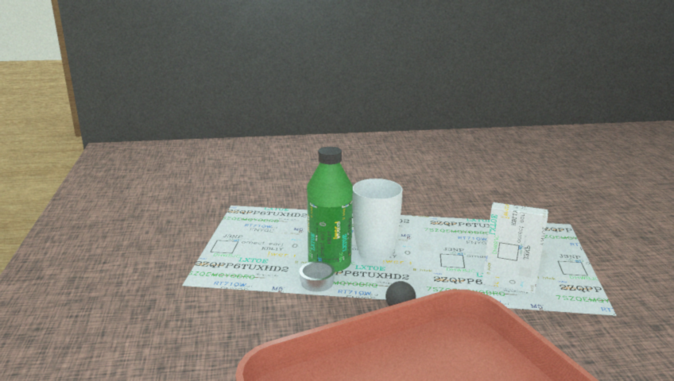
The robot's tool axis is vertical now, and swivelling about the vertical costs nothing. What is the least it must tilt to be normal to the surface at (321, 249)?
About 90 degrees
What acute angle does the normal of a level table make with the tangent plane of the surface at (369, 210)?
About 1 degree
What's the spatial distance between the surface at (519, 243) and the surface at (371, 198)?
About 214 millimeters
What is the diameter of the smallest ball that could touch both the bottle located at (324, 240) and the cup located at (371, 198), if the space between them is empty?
About 5 millimeters
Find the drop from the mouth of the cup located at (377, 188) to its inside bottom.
About 96 millimeters
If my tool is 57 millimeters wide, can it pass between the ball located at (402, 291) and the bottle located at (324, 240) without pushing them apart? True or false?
True
